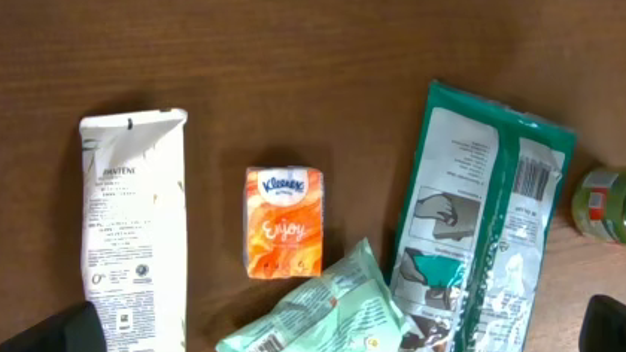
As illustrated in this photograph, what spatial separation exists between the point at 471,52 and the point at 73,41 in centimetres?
30.1

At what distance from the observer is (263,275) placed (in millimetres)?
338

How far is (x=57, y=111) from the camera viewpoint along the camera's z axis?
33.6 cm

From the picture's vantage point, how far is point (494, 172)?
0.376 m

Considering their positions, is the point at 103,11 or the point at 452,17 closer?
the point at 103,11

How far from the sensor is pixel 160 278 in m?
0.316

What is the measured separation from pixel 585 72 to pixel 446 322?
9.98 inches

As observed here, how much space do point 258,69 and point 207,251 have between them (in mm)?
137

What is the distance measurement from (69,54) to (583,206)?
403 mm

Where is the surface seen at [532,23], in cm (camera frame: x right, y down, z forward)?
(19.2, -13.3, 40.3)

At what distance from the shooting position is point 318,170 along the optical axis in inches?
13.67

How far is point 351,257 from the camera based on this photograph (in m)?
0.351

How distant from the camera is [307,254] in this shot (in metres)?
0.338

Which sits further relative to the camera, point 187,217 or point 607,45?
point 607,45

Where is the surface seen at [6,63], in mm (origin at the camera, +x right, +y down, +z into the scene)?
(-202, -75, 330)

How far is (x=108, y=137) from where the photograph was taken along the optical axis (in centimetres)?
32.3

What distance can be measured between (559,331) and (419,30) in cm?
28.5

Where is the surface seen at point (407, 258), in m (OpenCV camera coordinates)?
(0.073, 0.063, 0.367)

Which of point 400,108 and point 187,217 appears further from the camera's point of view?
point 400,108

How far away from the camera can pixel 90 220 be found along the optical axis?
0.310 meters

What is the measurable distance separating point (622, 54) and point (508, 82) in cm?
12.5

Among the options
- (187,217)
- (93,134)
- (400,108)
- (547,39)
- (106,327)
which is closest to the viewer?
(106,327)

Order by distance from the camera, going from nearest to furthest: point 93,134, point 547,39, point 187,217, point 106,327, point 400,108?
point 106,327
point 93,134
point 187,217
point 400,108
point 547,39
